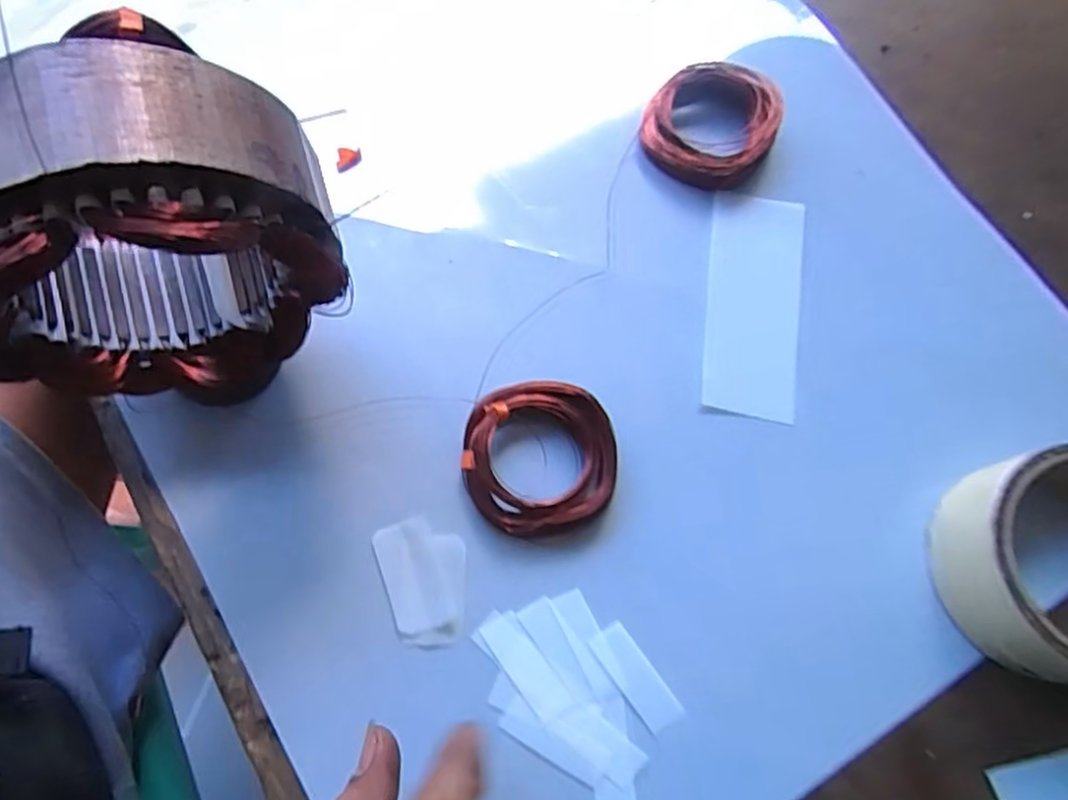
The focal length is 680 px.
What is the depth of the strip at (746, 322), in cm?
31.8
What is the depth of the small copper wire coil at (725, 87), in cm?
32.6
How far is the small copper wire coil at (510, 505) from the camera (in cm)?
28.2
